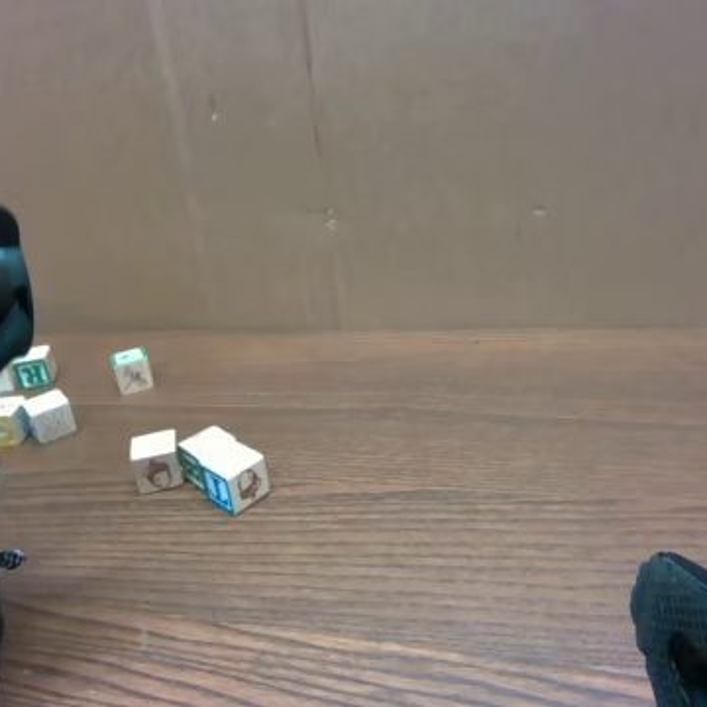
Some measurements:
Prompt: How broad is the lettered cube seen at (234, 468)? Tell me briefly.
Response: roughly 4.0 centimeters

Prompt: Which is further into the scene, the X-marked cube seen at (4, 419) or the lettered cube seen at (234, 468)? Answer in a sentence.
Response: I'd go with the X-marked cube.

